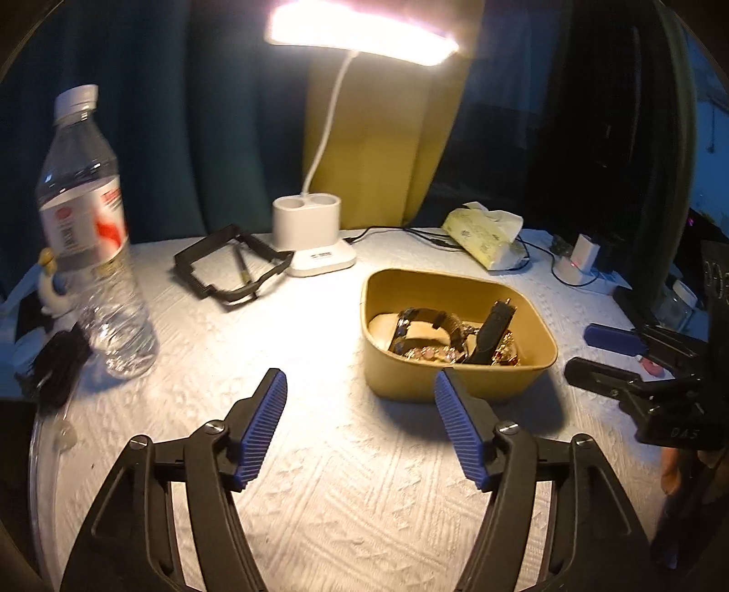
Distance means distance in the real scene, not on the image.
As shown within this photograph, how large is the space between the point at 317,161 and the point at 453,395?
0.313 metres

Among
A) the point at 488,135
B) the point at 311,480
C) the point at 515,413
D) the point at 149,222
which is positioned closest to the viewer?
the point at 311,480

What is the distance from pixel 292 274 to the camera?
321mm

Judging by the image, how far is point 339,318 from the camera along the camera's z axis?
27.3 cm

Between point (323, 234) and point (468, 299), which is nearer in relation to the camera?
point (468, 299)

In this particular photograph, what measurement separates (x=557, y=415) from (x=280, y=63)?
50.8cm

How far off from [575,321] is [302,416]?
370 mm

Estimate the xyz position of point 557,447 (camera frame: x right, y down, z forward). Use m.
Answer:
(0.063, 0.048, 0.064)

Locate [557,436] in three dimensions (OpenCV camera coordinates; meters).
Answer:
(0.168, 0.119, 0.175)

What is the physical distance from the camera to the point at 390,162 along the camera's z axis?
383 mm

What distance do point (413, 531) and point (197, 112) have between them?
473mm

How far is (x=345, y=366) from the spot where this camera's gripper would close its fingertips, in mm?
98

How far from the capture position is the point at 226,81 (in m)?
0.245

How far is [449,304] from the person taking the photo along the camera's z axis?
0.893 feet

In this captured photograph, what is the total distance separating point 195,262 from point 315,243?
16.3cm

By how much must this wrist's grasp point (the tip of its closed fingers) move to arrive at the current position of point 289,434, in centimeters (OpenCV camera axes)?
(-4.8, 5.7, 3.8)

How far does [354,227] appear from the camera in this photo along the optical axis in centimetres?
45.1

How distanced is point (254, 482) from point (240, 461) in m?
0.101

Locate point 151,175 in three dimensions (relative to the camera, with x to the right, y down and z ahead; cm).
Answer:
(-29.5, -17.2, 28.5)

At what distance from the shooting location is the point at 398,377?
0.180 m

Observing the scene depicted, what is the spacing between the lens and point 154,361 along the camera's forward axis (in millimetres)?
189

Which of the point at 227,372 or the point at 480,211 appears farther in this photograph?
the point at 480,211

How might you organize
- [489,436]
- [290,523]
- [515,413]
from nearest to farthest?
[489,436], [290,523], [515,413]

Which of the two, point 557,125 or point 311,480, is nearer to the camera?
point 311,480

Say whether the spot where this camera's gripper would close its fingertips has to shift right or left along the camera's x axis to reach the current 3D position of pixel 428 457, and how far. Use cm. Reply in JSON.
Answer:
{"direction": "right", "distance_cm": 4.6}

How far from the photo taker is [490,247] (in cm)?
36.3

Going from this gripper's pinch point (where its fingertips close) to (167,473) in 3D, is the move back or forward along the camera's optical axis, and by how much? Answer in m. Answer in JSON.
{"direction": "back", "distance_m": 0.073}
